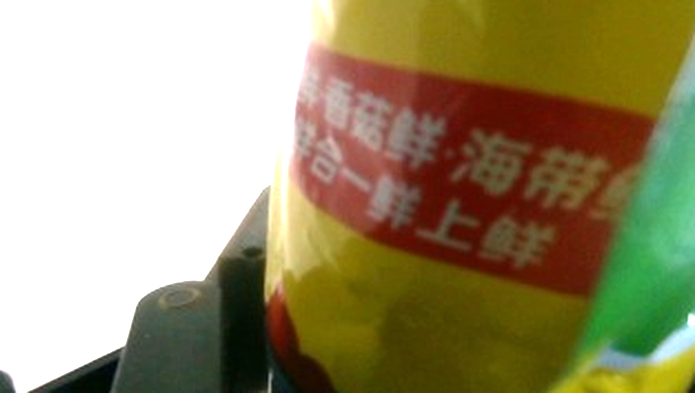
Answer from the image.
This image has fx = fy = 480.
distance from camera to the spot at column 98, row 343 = 33.3 cm.
